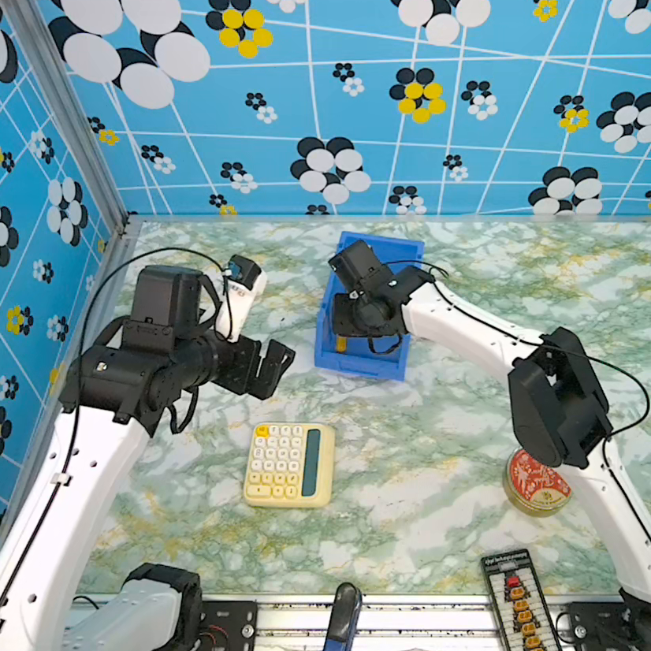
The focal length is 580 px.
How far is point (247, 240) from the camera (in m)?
1.19
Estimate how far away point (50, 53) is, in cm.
95.6
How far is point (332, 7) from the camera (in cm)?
92.7
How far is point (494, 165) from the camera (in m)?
1.17
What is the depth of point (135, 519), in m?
0.85
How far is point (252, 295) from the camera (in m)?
0.66
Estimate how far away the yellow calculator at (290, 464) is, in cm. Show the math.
Opposite edges: (246, 464), (335, 464)
Real size: about 13.4 cm
Apparent size = 335 - 246 = 89 px
Distance = focal length * real size / apparent size = 580 * 13.4 / 89 = 87.3 cm
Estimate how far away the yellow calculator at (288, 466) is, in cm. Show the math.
Opposite edges: (288, 425), (288, 507)
Real size: about 11.8 cm
Apparent size = 507 - 425 = 82 px
Distance = focal length * real size / apparent size = 580 * 11.8 / 82 = 83.5 cm
